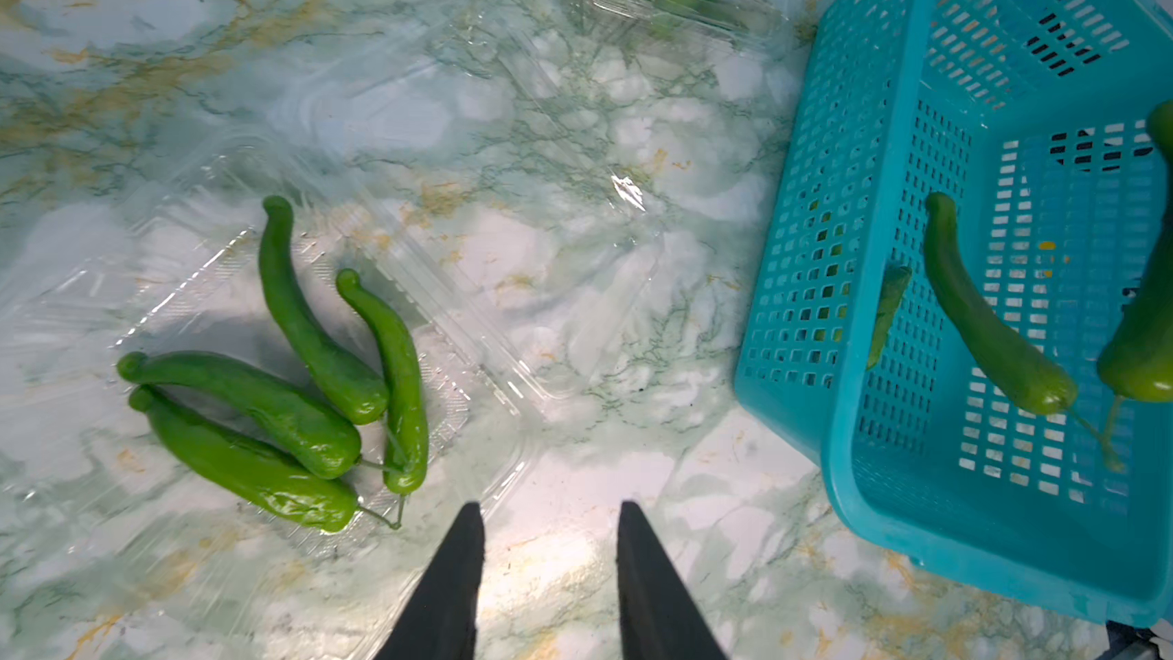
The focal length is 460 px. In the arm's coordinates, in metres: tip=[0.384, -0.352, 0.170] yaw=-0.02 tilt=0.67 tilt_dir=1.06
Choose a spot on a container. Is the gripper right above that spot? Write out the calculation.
Container: at (452, 378)
Going straight down, the gripper lands at: (436, 406)
Gap right in the image ≈ 0.008 m
Gap up in the image ≈ 0.013 m
Image right, in the arm's axes = (cos(yaw), sin(yaw)) = (cos(-0.02), sin(-0.02)) = (1.000, -0.020)
Image up, in the arm's axes = (-sin(yaw), cos(yaw)) = (0.020, 1.000)
Move = gap right · image right + gap up · image up = 0.008 · (1.000, -0.020) + 0.013 · (0.020, 1.000) = (0.008, 0.013) m
Target = tip + move = (0.384, -0.352) + (0.008, 0.013) = (0.392, -0.339) m
Distance to move = √(0.008² + 0.013²) = 0.015 m
Lined up (within 0.02 m)? 0.015 < 0.02, so yes
